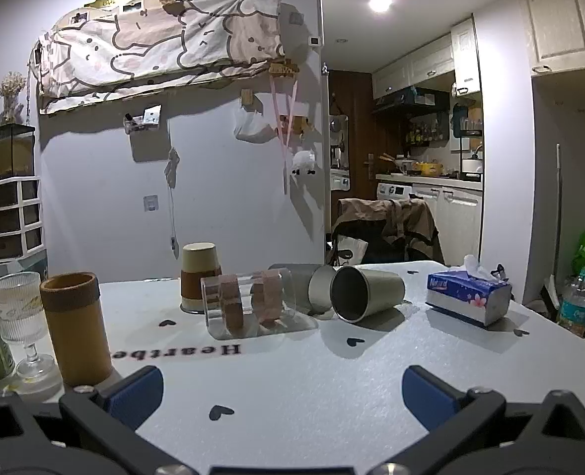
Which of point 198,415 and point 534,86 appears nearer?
point 198,415

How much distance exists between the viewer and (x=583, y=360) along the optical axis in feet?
1.163

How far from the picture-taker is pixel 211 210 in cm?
136.3

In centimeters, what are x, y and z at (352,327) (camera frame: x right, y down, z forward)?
(8.7, 12.8, 51.4)

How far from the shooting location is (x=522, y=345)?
1.374ft

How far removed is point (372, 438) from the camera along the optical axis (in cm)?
28.0

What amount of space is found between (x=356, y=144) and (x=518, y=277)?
222.7 cm

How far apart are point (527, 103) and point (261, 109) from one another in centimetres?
129.3

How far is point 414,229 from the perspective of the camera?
1.464 metres

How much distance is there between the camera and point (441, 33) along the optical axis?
2164 millimetres

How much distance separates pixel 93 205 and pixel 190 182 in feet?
1.296

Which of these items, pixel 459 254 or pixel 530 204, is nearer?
pixel 530 204

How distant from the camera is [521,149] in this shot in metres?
1.579

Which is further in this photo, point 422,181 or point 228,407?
point 422,181

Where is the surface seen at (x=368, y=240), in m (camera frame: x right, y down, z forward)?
(0.297, 0.009, 1.434)

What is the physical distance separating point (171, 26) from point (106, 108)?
397mm

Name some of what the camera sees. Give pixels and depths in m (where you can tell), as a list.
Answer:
- counter (328, 379): 0.379 m
- clear cup (248, 303)

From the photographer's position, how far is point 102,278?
4.332 feet
